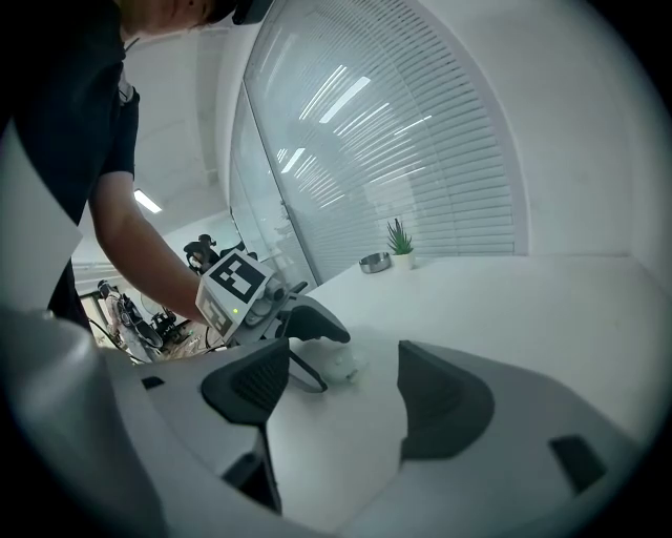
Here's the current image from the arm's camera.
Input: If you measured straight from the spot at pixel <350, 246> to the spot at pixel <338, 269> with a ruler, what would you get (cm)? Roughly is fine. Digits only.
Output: 21
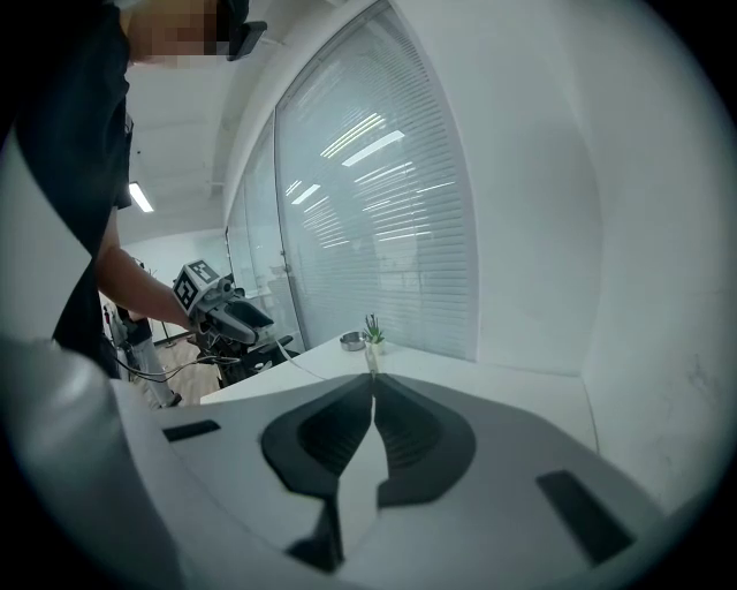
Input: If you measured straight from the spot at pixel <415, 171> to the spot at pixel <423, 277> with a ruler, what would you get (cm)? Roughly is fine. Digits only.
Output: 32
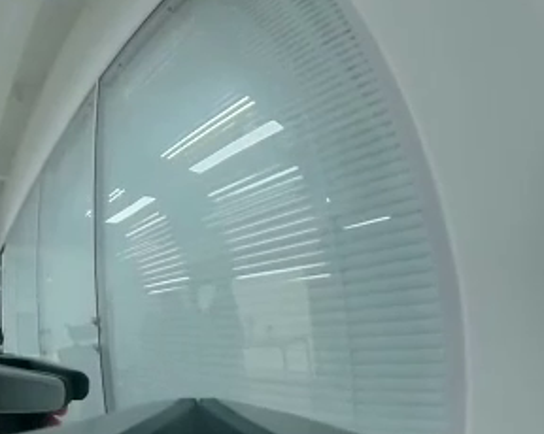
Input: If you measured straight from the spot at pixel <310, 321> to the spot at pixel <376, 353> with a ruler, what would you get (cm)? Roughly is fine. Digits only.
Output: 13
